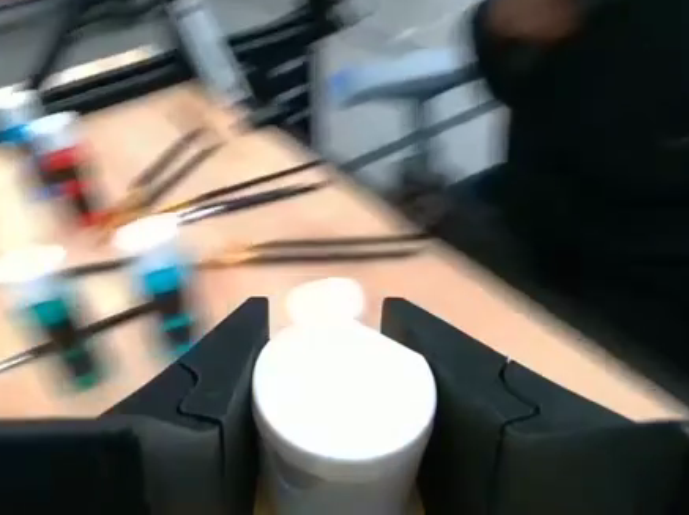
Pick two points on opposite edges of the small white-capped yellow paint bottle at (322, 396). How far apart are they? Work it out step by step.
True size: about 2.5 cm
Edges: (253, 396), (435, 396)
Size in the image = 435 - 253 = 182 px
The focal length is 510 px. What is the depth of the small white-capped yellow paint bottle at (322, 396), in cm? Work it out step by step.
Distance from the camera = focal length * true size / size in the image = 510 * 2.5 / 182 = 7.0 cm
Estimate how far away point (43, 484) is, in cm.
3.6
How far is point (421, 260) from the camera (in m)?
0.390
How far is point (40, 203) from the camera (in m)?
0.498
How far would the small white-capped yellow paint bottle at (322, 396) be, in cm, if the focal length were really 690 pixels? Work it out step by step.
Distance from the camera = focal length * true size / size in the image = 690 * 2.5 / 182 = 9.5 cm
